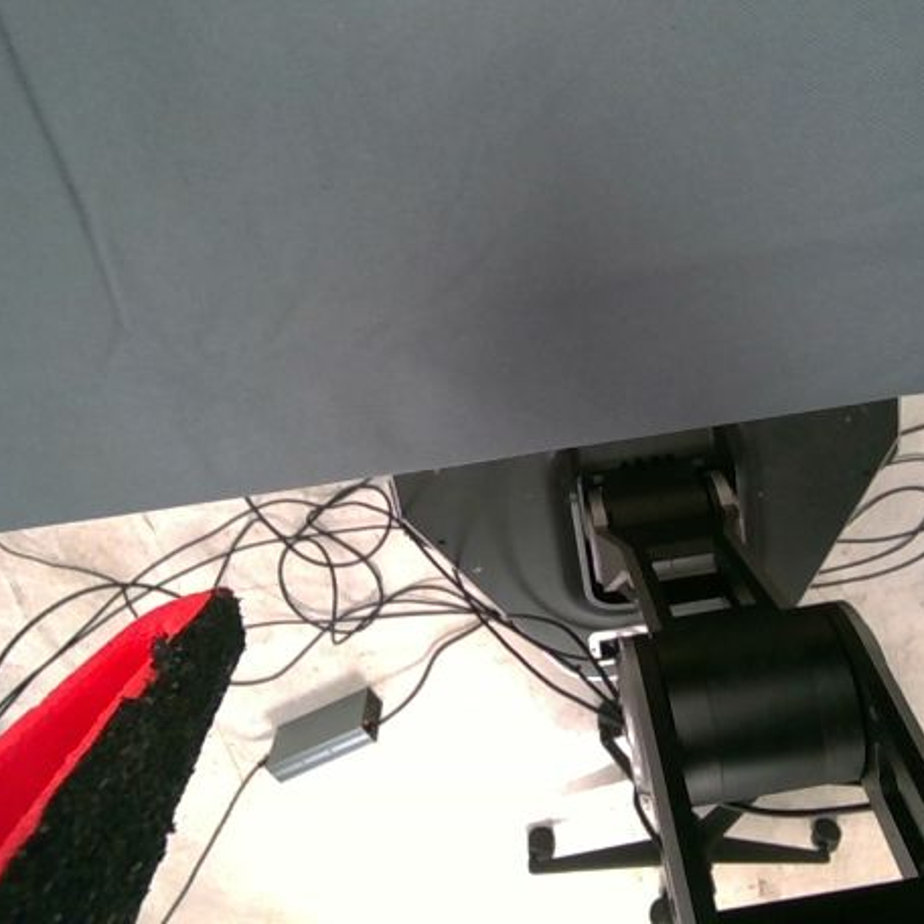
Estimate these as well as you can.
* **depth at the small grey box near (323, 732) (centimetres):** 139.4
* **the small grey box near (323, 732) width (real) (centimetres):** 9.0
